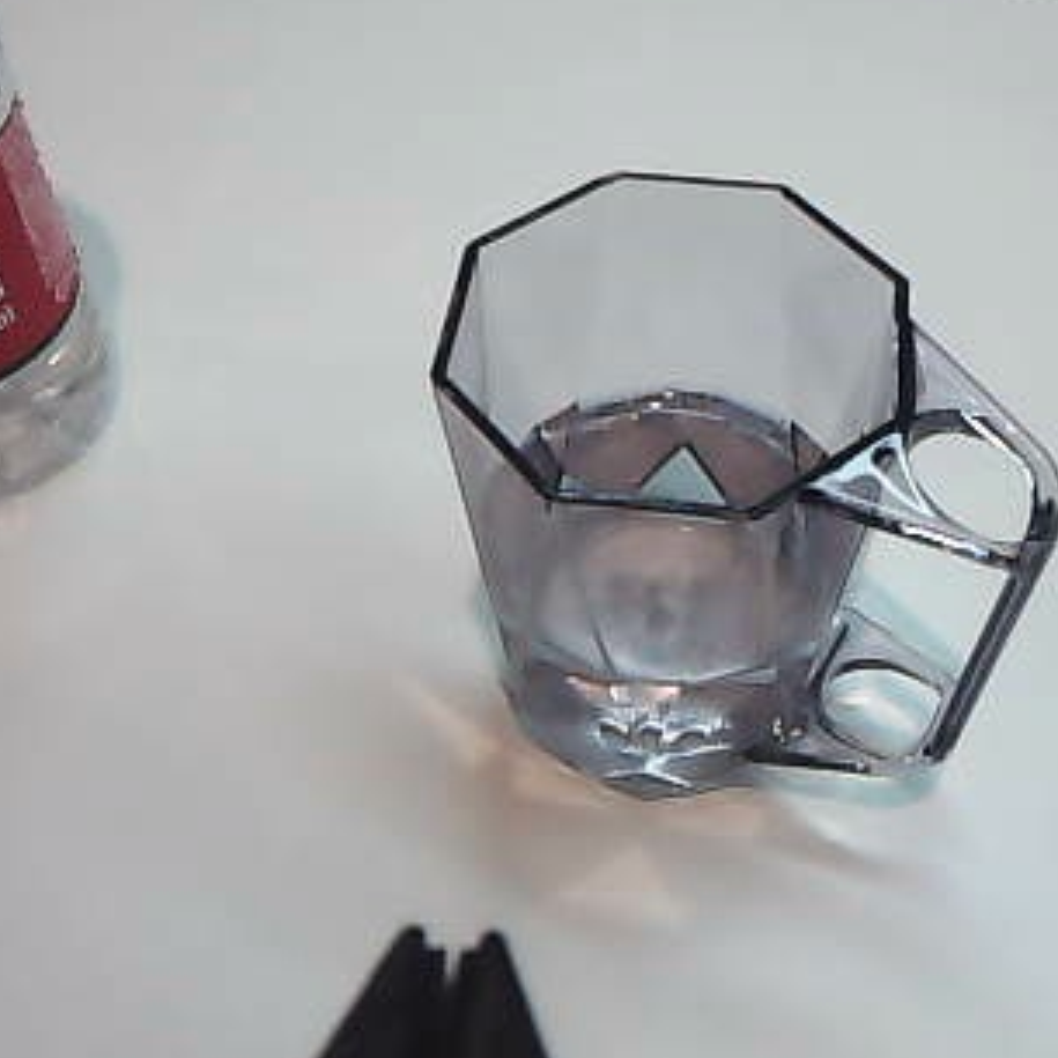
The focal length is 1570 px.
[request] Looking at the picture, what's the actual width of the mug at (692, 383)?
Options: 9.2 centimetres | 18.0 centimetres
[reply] 9.2 centimetres
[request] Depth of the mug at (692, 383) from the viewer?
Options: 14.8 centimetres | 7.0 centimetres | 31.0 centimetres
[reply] 31.0 centimetres
